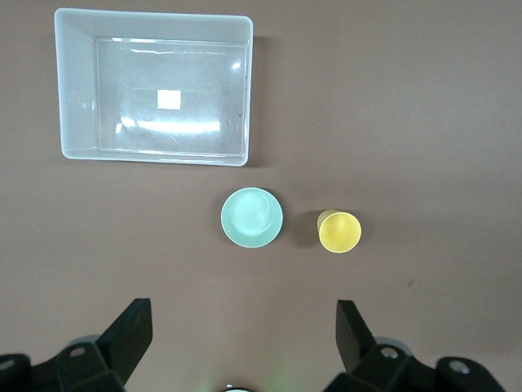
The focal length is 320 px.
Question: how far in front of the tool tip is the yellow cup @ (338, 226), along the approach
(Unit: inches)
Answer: 16

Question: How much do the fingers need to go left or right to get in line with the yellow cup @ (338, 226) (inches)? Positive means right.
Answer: 6

